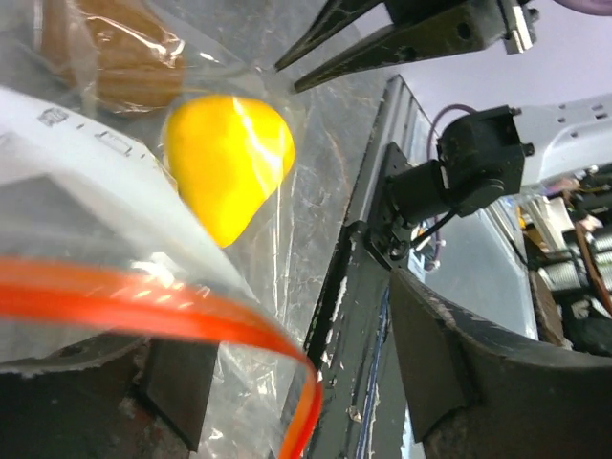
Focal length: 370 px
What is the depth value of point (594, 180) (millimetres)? Approximately 1237 mm
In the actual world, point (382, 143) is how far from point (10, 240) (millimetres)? Approximately 422 mm
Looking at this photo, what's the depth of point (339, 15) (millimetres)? Approximately 193 mm
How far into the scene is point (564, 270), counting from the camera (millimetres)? Approximately 3627 mm
